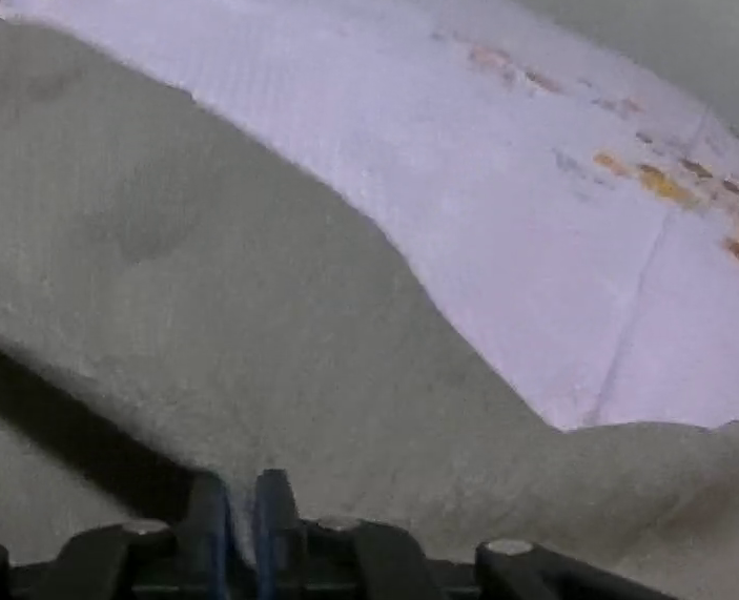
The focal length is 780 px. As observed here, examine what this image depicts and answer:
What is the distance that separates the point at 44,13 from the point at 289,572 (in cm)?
49.1

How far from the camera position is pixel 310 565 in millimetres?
98

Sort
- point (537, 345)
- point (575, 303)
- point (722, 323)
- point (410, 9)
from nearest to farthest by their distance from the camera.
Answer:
point (537, 345)
point (575, 303)
point (722, 323)
point (410, 9)

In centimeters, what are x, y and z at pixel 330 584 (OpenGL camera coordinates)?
(-0.4, -3.6, -9.4)

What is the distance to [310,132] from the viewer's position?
45.0 cm

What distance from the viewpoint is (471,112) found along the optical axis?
593 millimetres

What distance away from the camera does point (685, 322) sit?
448mm

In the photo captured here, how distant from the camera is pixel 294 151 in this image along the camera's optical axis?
422 mm

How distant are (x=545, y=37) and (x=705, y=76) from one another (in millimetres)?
768

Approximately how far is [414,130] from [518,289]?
0.17 meters

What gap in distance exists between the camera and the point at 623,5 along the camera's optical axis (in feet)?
5.25

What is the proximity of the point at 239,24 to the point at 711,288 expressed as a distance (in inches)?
15.67

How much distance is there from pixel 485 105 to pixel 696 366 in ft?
0.99

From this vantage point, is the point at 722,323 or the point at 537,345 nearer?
the point at 537,345

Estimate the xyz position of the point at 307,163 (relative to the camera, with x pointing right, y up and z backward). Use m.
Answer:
(-0.033, 0.074, -0.415)

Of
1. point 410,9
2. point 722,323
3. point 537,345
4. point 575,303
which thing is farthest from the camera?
point 410,9

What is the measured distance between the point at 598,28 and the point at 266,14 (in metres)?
1.25

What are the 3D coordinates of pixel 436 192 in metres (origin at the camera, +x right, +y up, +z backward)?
(0.040, 0.062, -0.450)

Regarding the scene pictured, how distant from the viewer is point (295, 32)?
1.969 feet

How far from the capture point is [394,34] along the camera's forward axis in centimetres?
69.6

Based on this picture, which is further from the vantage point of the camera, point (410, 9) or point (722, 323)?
point (410, 9)

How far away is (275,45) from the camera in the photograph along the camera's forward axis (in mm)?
554
